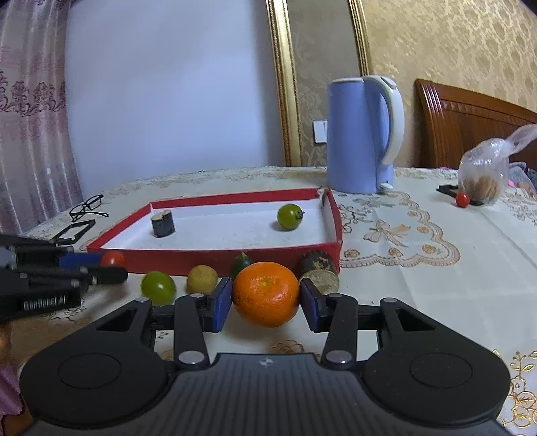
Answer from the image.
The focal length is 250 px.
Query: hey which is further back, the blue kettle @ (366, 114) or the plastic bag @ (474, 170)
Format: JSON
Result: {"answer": "blue kettle"}
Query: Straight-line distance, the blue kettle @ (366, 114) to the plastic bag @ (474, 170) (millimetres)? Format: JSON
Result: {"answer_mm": 231}
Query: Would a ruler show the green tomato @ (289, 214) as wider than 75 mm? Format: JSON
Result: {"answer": false}
